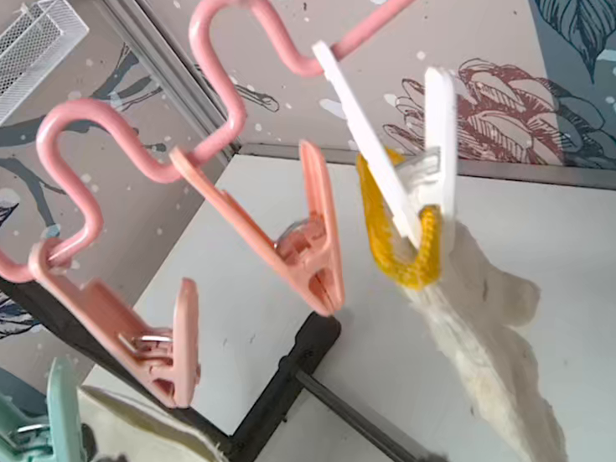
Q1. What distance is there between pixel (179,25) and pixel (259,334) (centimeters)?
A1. 43.7 centimetres.

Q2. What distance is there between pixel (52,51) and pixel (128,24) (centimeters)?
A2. 16.5 centimetres.

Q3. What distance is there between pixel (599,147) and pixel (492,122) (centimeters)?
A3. 10.7 centimetres.

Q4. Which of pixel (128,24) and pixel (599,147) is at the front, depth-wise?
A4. Pixel (599,147).

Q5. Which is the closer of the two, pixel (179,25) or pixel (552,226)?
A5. Pixel (552,226).

